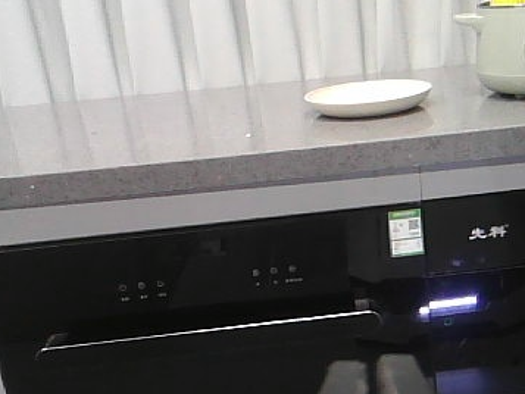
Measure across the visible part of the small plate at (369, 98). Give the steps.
Actual span ≈ 17.0 cm
Opposite edges: (310, 104), (427, 93)
Span in pixels = sqrt((427 - 310)^2 + (104 - 93)^2) = 118 px
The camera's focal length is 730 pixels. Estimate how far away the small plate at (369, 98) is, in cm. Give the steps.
Depth = focal length * actual span / span in pixels = 730 * 17.0 / 118 = 105.2 cm
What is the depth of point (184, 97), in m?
1.378
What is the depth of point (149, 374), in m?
1.008
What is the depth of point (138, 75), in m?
1.489
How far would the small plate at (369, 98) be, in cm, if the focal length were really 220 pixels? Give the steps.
Depth = focal length * actual span / span in pixels = 220 * 17.0 / 118 = 31.7 cm
